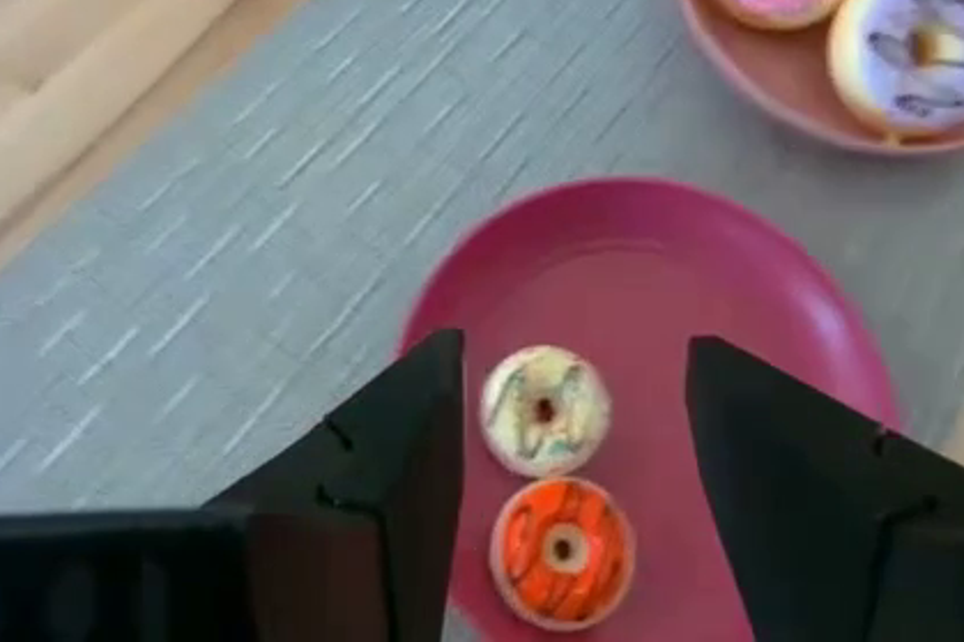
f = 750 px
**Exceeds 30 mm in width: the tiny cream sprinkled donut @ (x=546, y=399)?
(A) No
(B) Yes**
B

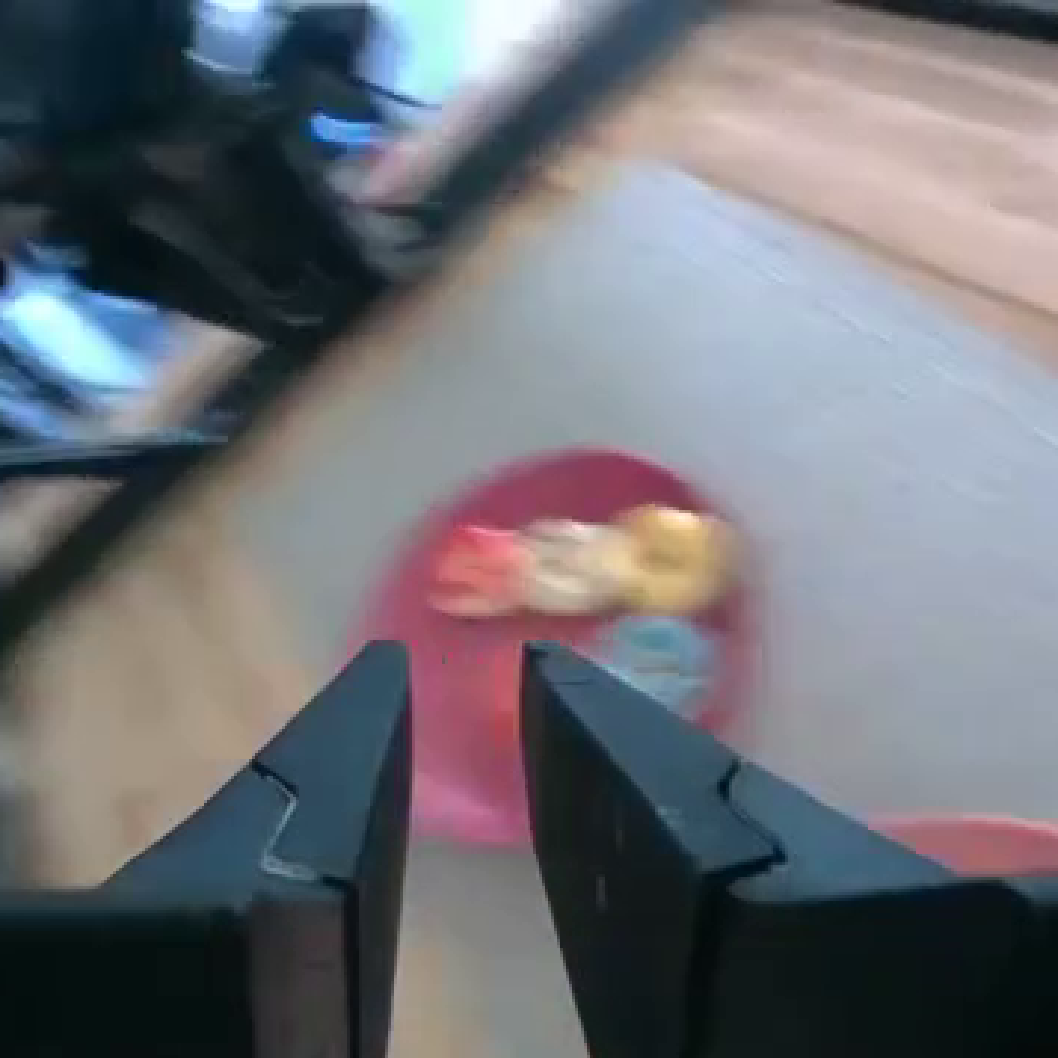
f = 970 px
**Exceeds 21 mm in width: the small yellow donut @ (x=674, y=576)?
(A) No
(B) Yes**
B

